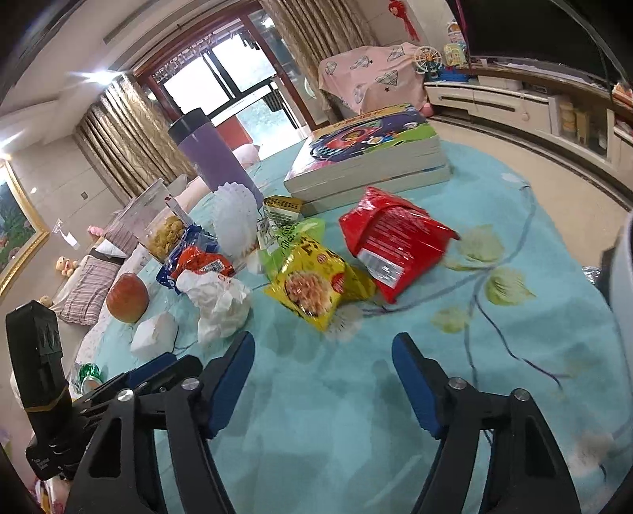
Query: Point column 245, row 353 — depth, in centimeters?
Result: 10.7
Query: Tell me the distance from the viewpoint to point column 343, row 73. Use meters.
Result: 1.632
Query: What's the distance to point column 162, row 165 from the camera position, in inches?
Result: 78.1
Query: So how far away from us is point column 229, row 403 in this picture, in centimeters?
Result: 7.9
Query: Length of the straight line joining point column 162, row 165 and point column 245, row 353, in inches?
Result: 108.4
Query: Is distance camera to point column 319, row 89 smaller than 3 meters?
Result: Yes
